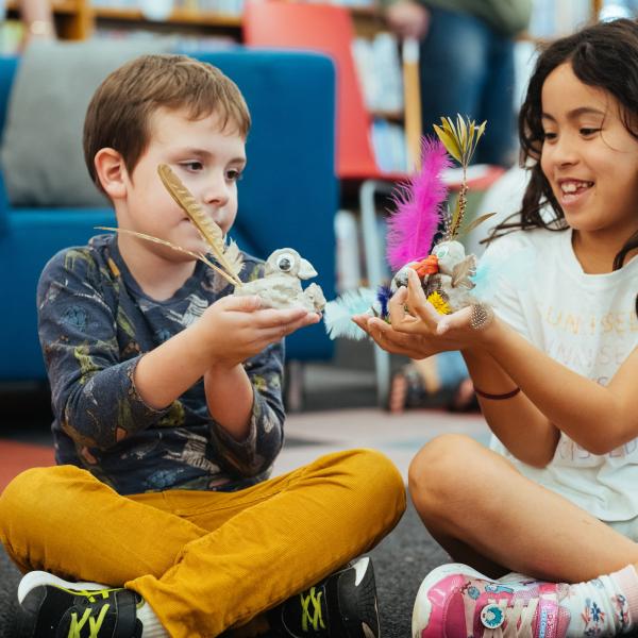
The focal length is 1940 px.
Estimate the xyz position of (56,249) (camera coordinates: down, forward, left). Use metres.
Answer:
(-0.15, 4.14, 0.56)

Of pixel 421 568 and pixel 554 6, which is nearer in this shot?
pixel 421 568

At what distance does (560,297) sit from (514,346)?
37 centimetres

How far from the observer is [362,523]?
2.00 metres

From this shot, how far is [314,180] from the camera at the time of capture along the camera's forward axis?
4490mm

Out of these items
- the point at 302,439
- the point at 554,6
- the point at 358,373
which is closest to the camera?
the point at 302,439

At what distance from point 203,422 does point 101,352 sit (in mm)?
167

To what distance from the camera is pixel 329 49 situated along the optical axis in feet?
23.7

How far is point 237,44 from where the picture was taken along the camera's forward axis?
8.54 m

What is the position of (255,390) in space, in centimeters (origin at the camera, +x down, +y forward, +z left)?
(8, 211, 7)

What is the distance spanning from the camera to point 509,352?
189 cm

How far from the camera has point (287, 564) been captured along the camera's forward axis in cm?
190

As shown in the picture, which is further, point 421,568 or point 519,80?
point 519,80

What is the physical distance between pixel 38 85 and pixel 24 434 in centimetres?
94

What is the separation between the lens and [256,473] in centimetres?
219

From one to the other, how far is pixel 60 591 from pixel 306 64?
9.20 feet

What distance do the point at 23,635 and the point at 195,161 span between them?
1.90 feet

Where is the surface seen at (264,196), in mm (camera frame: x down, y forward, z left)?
(-282, 4450, 126)

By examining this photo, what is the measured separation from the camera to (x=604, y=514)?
6.81ft

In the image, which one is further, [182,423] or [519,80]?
[519,80]

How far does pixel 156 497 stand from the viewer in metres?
2.08

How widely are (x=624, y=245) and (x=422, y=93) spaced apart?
4668 millimetres

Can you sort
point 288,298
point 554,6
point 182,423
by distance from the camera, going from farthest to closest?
point 554,6, point 182,423, point 288,298
